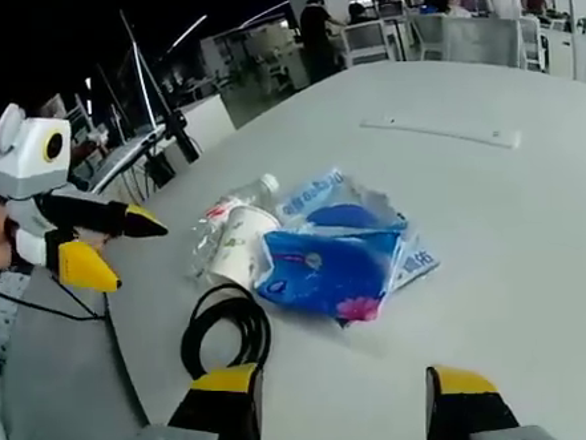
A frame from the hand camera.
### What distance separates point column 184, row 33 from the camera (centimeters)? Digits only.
411.1

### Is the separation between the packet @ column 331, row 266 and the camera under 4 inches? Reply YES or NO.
NO

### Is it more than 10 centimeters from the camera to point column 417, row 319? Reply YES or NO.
YES

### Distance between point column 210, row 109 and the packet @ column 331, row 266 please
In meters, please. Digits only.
2.081

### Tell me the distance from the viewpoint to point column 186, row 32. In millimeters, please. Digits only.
4113

